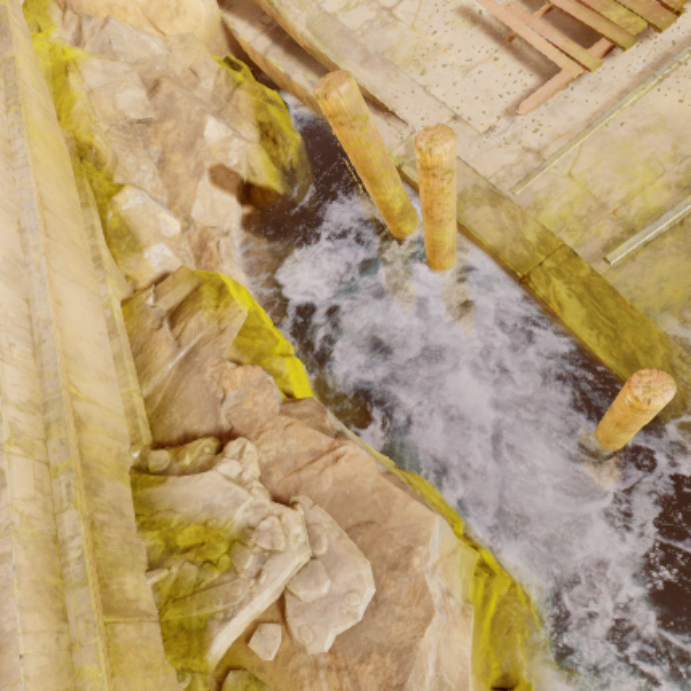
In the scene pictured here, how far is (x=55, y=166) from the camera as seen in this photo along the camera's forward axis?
21.8 feet

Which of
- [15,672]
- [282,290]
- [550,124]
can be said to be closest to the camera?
[15,672]

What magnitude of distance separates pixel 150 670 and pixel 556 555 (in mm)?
4217

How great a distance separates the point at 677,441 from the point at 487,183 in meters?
3.36

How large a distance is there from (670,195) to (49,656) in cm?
682

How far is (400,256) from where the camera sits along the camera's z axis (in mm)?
7577

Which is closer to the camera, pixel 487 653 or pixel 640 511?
pixel 487 653

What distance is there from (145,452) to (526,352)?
4.57 metres

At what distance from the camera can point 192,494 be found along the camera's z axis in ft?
13.9

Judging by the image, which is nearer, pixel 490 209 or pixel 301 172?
pixel 490 209

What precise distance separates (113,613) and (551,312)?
4982 millimetres

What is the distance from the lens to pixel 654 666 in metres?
4.74

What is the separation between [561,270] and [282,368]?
3107 millimetres

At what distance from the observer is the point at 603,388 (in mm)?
5759

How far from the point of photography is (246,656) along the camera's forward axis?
12.4 feet

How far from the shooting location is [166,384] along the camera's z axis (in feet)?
17.3

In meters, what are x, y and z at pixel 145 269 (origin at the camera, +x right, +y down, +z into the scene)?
(-2.78, -1.03, 6.91)

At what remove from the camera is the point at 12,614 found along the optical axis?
2.85 metres

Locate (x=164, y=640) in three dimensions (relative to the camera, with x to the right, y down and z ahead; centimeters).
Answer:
(-143, 234, 373)

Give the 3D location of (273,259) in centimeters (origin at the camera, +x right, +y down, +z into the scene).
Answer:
(-107, -120, 742)

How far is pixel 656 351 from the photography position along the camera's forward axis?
5.24 m

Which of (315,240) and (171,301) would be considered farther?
(315,240)

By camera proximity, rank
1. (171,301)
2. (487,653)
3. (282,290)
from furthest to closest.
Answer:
(282,290), (171,301), (487,653)
